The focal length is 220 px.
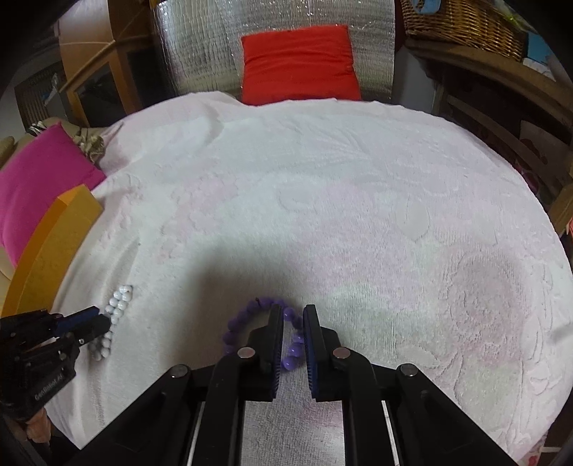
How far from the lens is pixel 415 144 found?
0.942 ft

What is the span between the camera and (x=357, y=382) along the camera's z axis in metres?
0.062

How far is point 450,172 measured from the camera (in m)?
0.239

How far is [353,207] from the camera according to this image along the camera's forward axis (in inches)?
7.99

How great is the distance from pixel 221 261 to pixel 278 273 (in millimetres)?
52

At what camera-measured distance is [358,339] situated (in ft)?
0.437

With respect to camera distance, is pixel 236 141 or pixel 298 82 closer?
pixel 236 141

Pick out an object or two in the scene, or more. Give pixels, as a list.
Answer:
- wicker basket (462, 25)
- pink cushion (39, 179)
- purple bead bracelet (235, 331)
- red cushion (299, 60)

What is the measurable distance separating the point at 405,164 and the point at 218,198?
242mm

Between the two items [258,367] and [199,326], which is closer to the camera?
[258,367]

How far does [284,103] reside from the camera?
18.92 inches

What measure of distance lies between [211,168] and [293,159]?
0.384 feet

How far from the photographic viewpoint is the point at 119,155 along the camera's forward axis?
0.456m

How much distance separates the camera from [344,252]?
175 millimetres

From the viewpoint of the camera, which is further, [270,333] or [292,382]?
[292,382]

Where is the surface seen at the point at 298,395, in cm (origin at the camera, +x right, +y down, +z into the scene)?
(0.5, 8.9, 11.7)

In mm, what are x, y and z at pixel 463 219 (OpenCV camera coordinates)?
(194, -37, 187)

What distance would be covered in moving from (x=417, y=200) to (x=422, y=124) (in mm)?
304
